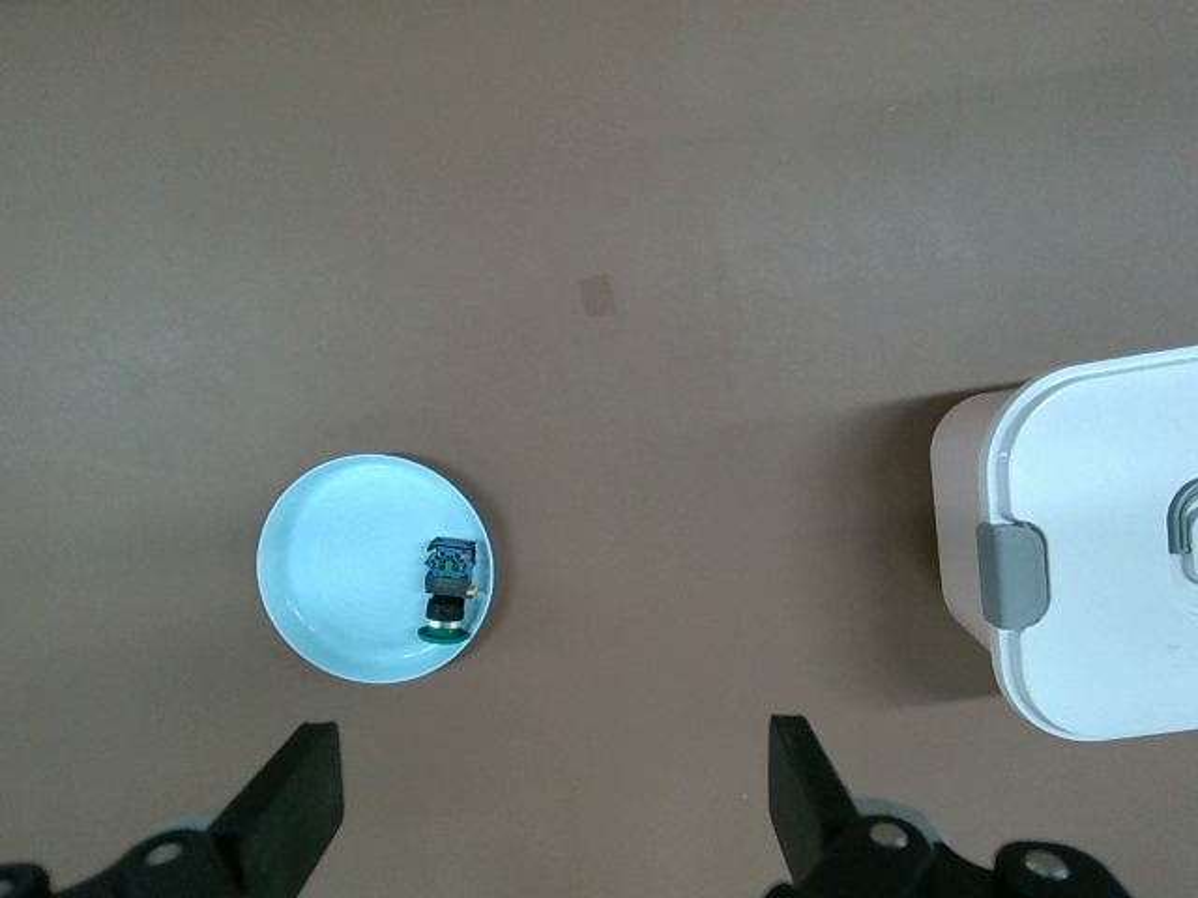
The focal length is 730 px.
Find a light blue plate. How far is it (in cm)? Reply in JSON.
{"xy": [347, 534], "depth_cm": 57.8}
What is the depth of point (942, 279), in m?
0.555
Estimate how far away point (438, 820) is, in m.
0.609
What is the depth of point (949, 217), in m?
0.550
